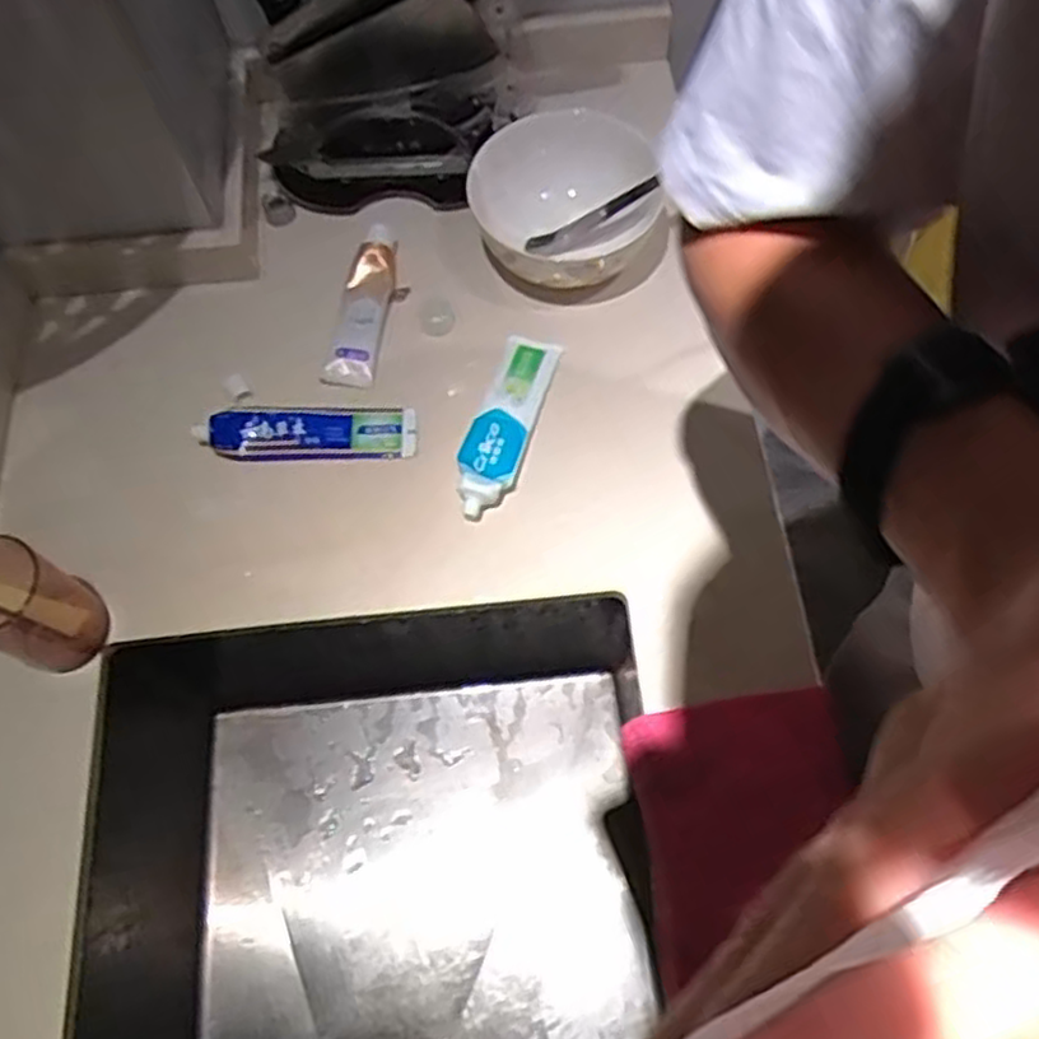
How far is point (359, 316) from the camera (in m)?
0.702
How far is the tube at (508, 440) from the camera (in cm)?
66.0
